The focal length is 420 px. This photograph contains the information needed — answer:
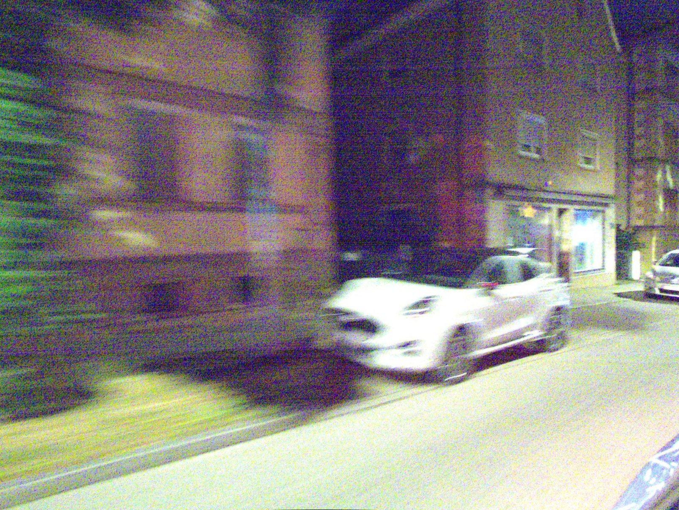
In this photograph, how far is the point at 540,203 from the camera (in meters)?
14.1

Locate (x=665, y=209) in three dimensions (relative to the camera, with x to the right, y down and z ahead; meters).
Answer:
(16.57, -2.25, 22.03)

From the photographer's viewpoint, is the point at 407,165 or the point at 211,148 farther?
the point at 407,165

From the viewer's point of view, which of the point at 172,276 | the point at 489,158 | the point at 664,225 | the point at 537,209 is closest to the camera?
the point at 172,276

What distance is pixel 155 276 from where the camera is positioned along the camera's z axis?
21.6 ft

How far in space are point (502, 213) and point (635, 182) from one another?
13.8 metres

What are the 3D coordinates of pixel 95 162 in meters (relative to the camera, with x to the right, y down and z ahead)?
(-3.62, -1.32, 6.10)

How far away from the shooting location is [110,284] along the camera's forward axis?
621 cm

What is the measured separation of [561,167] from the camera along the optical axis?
15.1 m

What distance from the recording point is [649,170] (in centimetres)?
2136

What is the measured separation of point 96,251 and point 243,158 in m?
2.90

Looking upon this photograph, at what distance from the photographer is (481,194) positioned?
12.5m

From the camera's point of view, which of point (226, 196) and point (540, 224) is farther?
point (540, 224)

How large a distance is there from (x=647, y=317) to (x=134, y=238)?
11042 millimetres

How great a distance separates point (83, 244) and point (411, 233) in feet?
35.2

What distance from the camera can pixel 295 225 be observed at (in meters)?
8.29

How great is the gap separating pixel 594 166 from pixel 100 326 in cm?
1745

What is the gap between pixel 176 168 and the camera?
6.96 meters

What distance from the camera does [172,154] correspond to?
6854 mm

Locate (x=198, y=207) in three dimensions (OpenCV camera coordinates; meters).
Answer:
(-2.39, -0.78, 7.06)

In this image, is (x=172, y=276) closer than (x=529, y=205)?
Yes

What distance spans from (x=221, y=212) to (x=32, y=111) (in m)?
4.37

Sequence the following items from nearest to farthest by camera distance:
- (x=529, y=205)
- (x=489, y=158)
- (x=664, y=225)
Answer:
(x=489, y=158)
(x=529, y=205)
(x=664, y=225)
